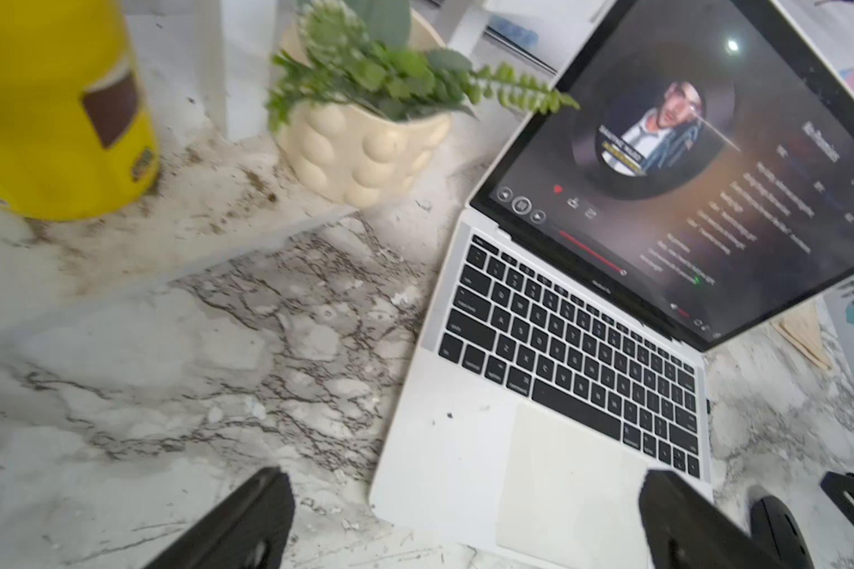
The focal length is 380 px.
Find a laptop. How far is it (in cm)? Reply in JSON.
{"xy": [669, 211], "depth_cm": 28.2}
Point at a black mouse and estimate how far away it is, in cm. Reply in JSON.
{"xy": [773, 526], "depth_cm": 35.8}
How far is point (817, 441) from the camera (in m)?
0.471
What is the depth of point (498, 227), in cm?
31.7
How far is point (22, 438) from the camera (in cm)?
15.8
